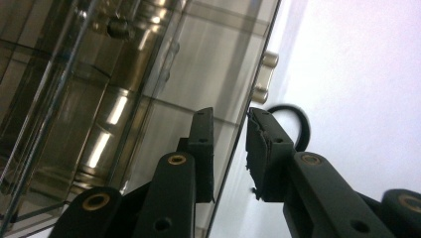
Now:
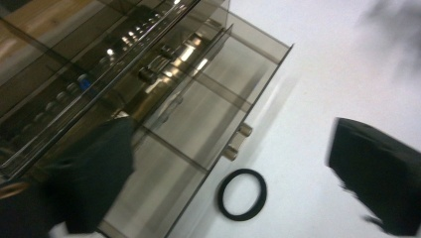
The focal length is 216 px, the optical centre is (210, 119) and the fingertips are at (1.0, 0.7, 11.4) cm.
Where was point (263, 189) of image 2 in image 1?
[303, 125]
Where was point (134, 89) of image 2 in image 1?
[114, 53]
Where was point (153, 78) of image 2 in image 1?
[129, 30]
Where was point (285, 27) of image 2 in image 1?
out of view
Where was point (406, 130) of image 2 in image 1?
out of view
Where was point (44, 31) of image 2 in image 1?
out of view
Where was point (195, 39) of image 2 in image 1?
out of view
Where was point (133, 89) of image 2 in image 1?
[113, 53]
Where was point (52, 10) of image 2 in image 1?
out of view
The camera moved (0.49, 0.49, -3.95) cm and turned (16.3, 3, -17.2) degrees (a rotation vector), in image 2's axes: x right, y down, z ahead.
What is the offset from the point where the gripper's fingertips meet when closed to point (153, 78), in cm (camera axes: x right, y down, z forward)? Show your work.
Same point in image 1: (129, 30)
Lens distortion: small
Without the rotation = (129, 30) rotated by (-16.3, -3, 17.2) degrees = (143, 75)
Shift in x = 143 - 153 = -10 px
Pixels from centre = 143 - 210 = -67 px
Depth = (focal length * move right - pixels from centre * move ahead) / shift = (216 * 0.49 - (-67) * (-3.95)) / (-10) = (105.84 - 264.65) / (-10) = -158.81 / (-10) = 15.9 cm
Right of the camera = (x - centre x) * depth / focal length = (153 - 210) * 15.9 / 216 = -4.2 cm
Down from the camera = (y - centre y) * depth / focal length = (78 - 119) * 15.9 / 216 = -3.0 cm
From the fingertips = (right, down, depth) - fingertips = (-4.2, -3.0, 15.9) - (1.0, 0.7, 11.4) = (-5.2, -3.7, 4.5) cm
If I closed now, would that point be between the fingertips? no
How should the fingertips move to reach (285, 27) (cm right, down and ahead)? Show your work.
Same point in image 1: out of view, so can't triangulate
Depth ~ 30.5 cm
Right of the camera = (x - centre x) * depth / focal length = (285 - 210) * 30.5 / 216 = 10.6 cm
Down from the camera = (y - centre y) * depth / focal length = (27 - 119) * 30.5 / 216 = -13.0 cm
From the fingertips = (right, down, depth) - fingertips = (10.6, -13.0, 30.5) - (1.0, 0.7, 11.4) = (9.6, -13.7, 19.1) cm
If I closed now, would that point be between the fingertips? no
